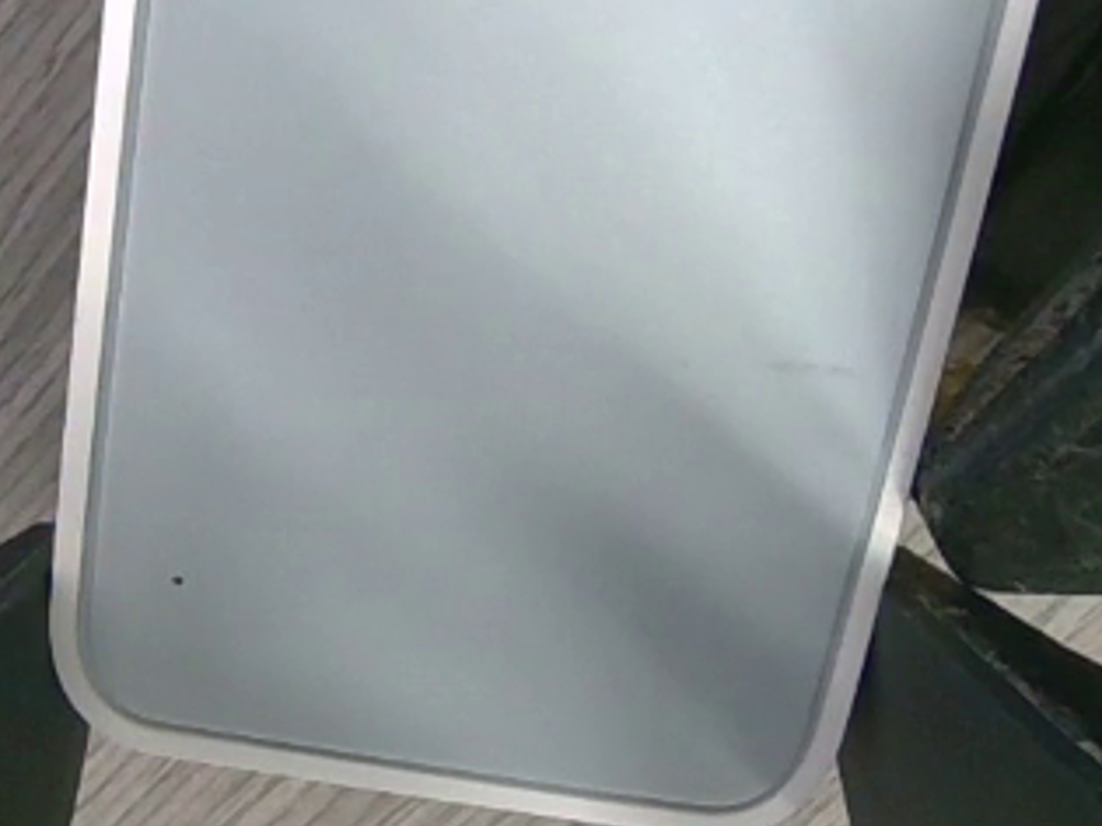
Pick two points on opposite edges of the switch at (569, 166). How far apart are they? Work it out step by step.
True size ≈ 6.9 cm
Endpoints: (94, 118), (982, 208)
Size in pixels = sqrt((982 - 94)^2 + (208 - 118)^2) = 893 px
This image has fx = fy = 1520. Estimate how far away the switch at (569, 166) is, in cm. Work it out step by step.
Depth = focal length * true size / size in pixels = 1520 * 6.9 / 893 = 11.7 cm
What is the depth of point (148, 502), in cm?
12.4
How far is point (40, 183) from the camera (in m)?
0.145
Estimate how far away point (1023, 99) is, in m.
0.140
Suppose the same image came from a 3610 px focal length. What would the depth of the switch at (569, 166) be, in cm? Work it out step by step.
Depth = focal length * true size / size in pixels = 3610 * 6.9 / 893 = 27.9 cm
